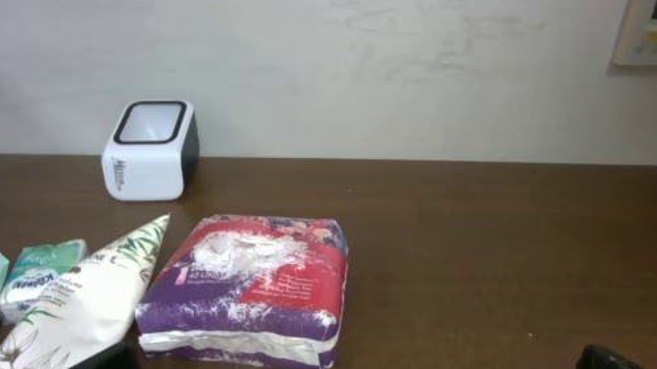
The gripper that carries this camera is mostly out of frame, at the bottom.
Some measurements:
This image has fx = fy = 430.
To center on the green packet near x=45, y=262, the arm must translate left.
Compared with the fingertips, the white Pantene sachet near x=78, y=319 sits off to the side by 18.8 cm to the left.
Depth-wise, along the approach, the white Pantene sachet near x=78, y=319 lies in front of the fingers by 16.0 cm.
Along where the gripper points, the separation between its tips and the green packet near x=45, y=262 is 23.1 cm.
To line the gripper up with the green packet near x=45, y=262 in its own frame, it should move 25.7 cm to the left and 11.6 cm down.
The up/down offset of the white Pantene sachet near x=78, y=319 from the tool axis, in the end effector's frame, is 11.8 cm down.
